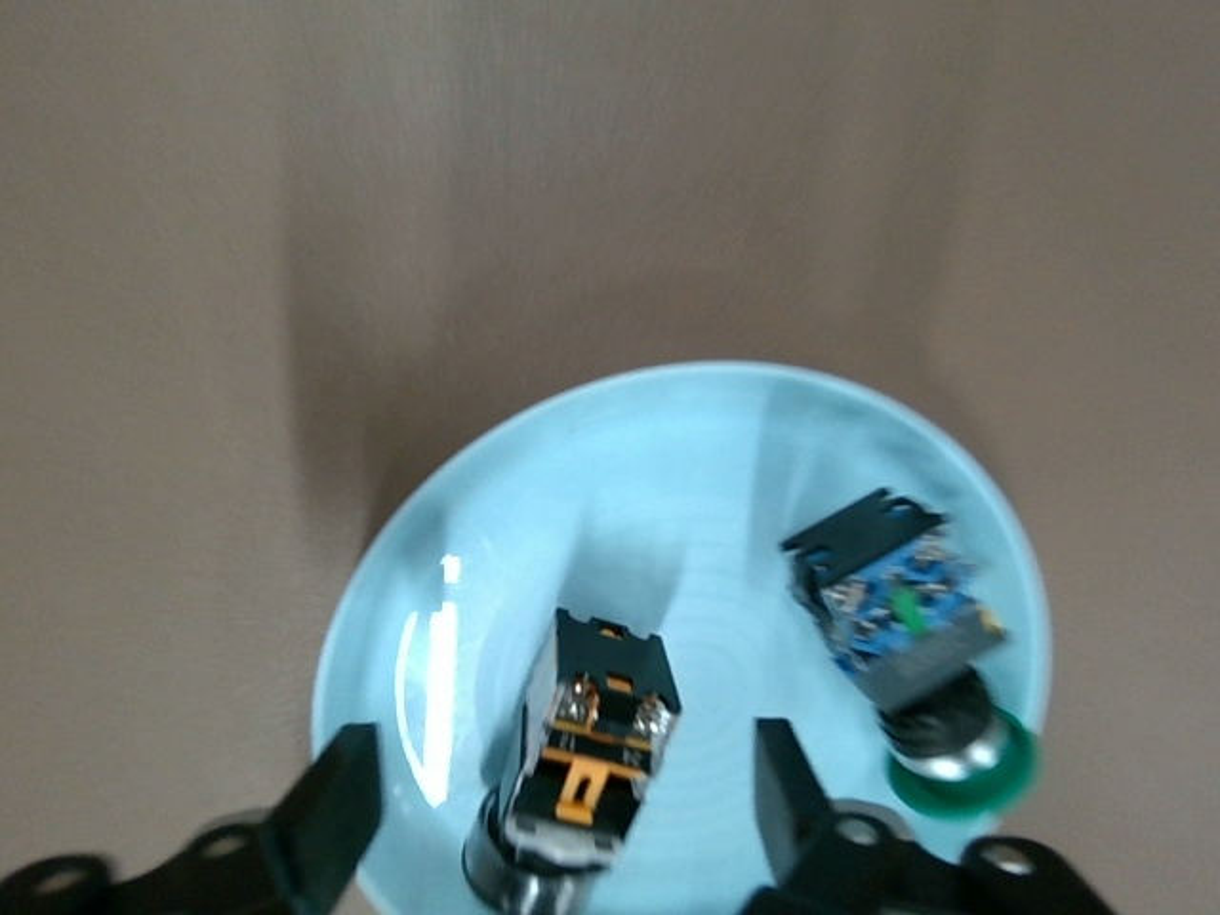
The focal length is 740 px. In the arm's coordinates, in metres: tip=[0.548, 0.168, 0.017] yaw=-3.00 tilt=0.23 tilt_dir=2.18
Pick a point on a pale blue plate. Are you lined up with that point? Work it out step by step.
Pale blue plate: at (477, 553)
Spot straight below the gripper: (569, 745)
Error right in the image: about -0.020 m
Error up in the image: about 0.034 m
Image right, in the arm's axes = (cos(yaw), sin(yaw)) = (cos(-3.00), sin(-3.00)) = (-0.990, -0.141)
Image up, in the arm's axes = (-sin(yaw), cos(yaw)) = (0.141, -0.990)
Move = error right * image right + error up * image up = -0.020 * (-0.990, -0.141) + 0.034 * (0.141, -0.990) = (0.025, -0.031) m
Target = tip + move = (0.548, 0.168) + (0.025, -0.031) = (0.573, 0.137) m
Distance to move = sqrt(0.025^2 + (-0.031)^2) = 0.040 m
Lined up (within 0.02 m)? 0.040 >= 0.02, so no
